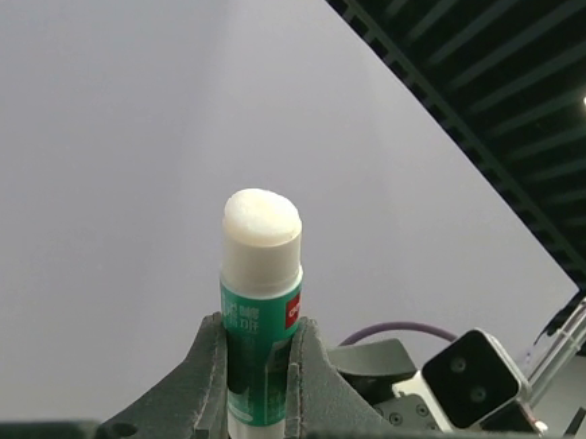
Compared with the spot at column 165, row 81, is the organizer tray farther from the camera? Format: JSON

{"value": null}

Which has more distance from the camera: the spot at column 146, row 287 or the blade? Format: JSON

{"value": null}

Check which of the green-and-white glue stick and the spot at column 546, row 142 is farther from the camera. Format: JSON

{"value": "spot at column 546, row 142"}

